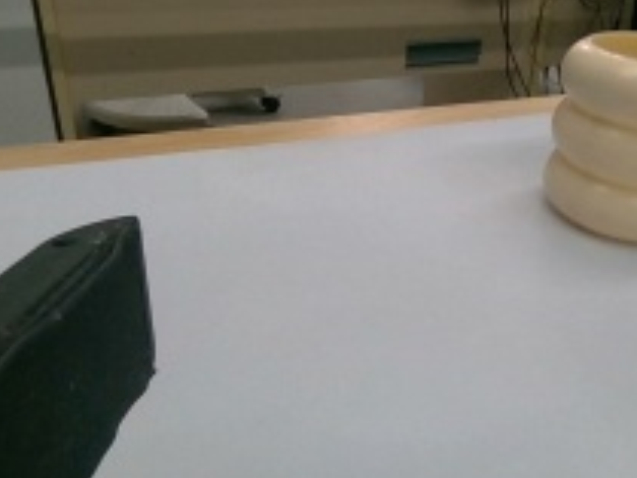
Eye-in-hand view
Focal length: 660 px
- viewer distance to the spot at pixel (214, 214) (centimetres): 38
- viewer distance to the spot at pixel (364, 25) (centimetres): 154
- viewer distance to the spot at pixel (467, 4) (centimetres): 157
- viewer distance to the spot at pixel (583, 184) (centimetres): 35
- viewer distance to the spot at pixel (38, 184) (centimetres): 41
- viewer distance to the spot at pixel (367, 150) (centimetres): 47
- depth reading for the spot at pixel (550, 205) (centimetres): 39
